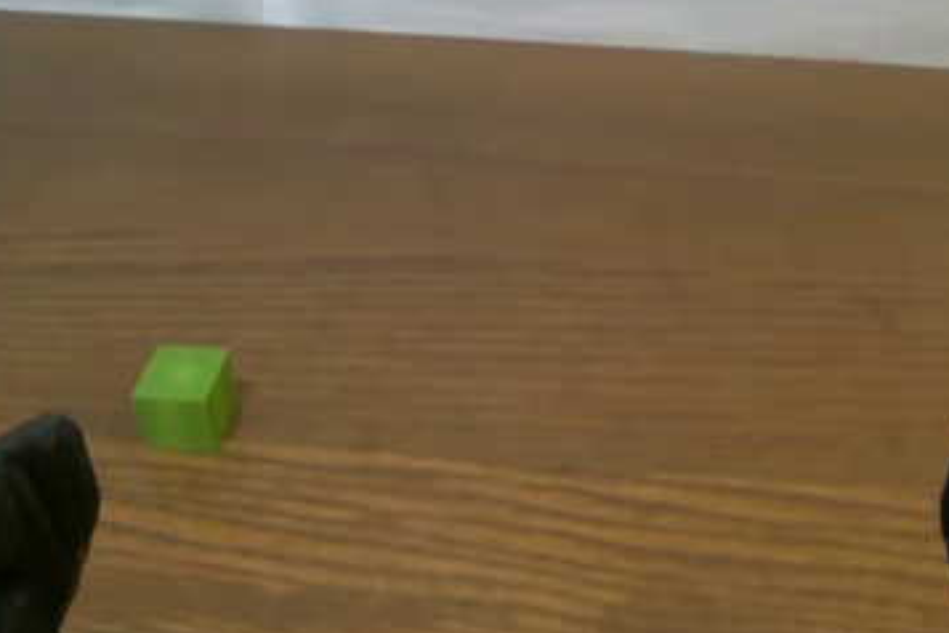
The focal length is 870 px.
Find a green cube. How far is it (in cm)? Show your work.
Pixel: (190, 386)
Edge pixels: (134, 398), (237, 398)
Size in pixels = 237 - 134 = 103 px
True size ≈ 3.7 cm
Distance = focal length × true size / size in pixels = 870 × 3.7 / 103 = 31.3 cm
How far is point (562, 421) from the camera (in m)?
0.334
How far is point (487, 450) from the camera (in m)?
0.320
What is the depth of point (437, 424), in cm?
33.1
